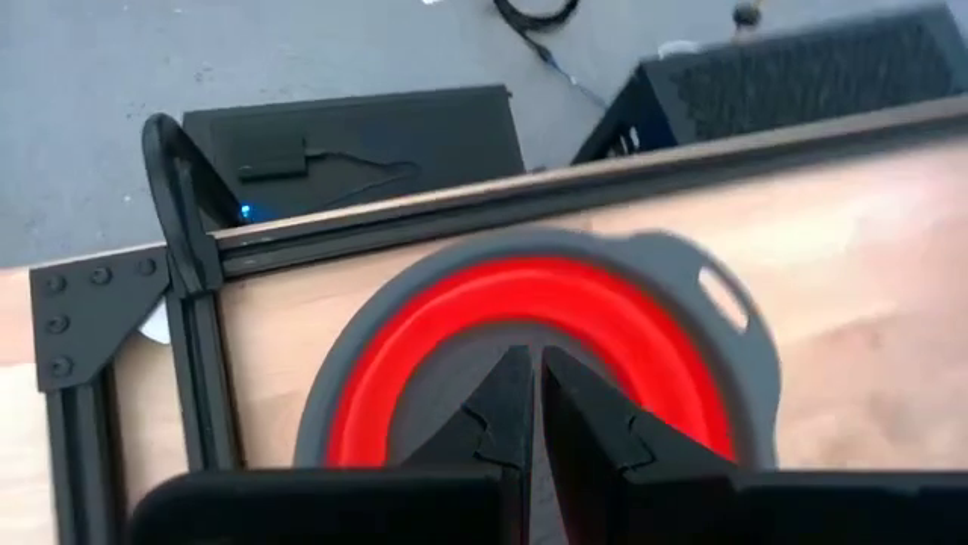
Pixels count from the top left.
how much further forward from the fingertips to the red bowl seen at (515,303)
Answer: 14.0 cm ahead.
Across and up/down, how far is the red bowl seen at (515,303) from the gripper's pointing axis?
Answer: The gripper should go 0.3 cm to the right and 4.5 cm down.
